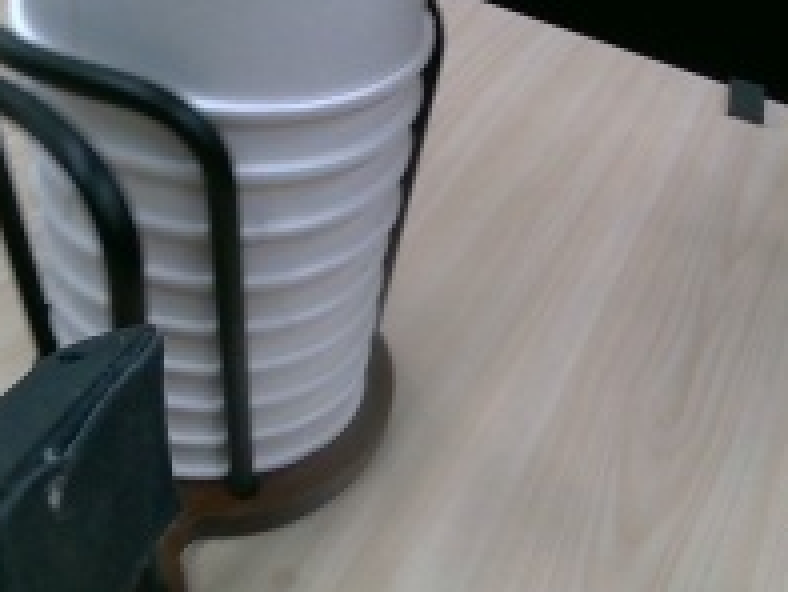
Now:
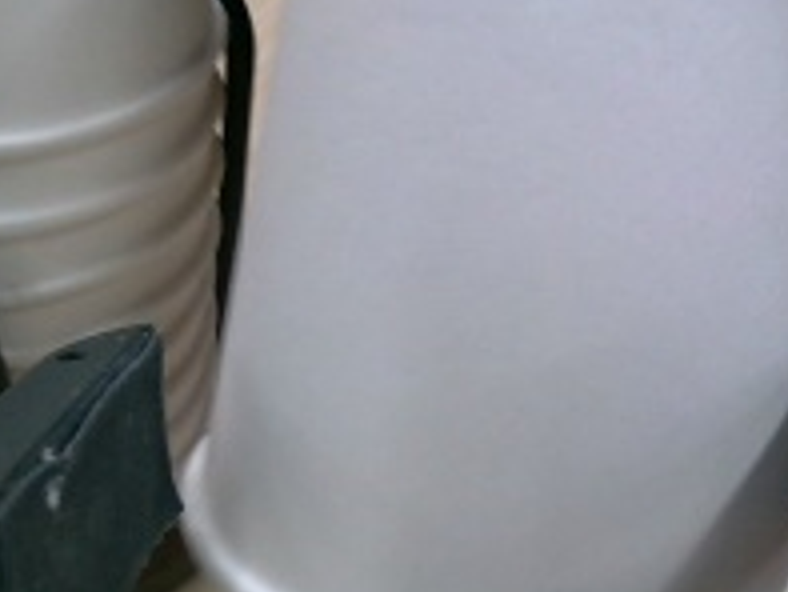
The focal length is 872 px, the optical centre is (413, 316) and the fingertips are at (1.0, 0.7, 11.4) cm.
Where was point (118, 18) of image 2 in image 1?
[372, 10]
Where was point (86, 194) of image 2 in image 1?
[326, 155]
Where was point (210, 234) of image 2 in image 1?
[393, 202]
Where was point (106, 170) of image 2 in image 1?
[341, 137]
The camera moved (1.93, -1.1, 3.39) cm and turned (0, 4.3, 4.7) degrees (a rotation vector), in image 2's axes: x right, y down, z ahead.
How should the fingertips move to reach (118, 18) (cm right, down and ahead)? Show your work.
Same point in image 1: (372, 10)
Lens distortion: small
With the camera's turn undone = (372, 10) rotated by (0, -4.3, -4.7) degrees = (281, 15)
Disparity in x = 281 - 118 = 163 px
Pixels from centre = 281 - 413 = -132 px
Depth = (focal length × move right - pixels from centre × move ahead) / disparity = (872 × 1.93 - (-132) × 3.39) / 163 = (1682.96 - (-447.48)) / 163 = 2130.44 / 163 = 13.1 cm
Right of the camera = (x - centre x) × depth / focal length = (118 - 413) × 13.1 / 872 = -4.4 cm
Down from the camera = (y - centre y) × depth / focal length = (18 - 316) × 13.1 / 872 = -4.5 cm
Offset = (right, down, depth) - fingertips = (-4.4, -4.5, 13.1) - (1.0, 0.7, 11.4) = (-5.4, -5.2, 1.7) cm
Between the fingers? no
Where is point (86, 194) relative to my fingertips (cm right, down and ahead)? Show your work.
Same point in image 1: (326, 155)
Lens distortion: small
With the camera's turn undone = (326, 155) rotated by (0, -4.3, -4.7) degrees = (246, 164)
Disparity in x = 246 - 86 = 160 px
Pixels from centre = 246 - 413 = -167 px
Depth = (focal length × move right - pixels from centre × move ahead) / disparity = (872 × 1.93 - (-167) × 3.39) / 160 = (1682.96 - (-566.13)) / 160 = 2249.09 / 160 = 14.1 cm
Right of the camera = (x - centre x) × depth / focal length = (86 - 413) × 14.1 / 872 = -5.3 cm
Down from the camera = (y - centre y) × depth / focal length = (194 - 316) × 14.1 / 872 = -2.0 cm
Offset = (right, down, depth) - fingertips = (-5.3, -2.0, 14.1) - (1.0, 0.7, 11.4) = (-6.3, -2.7, 2.7) cm
Between the fingers? no
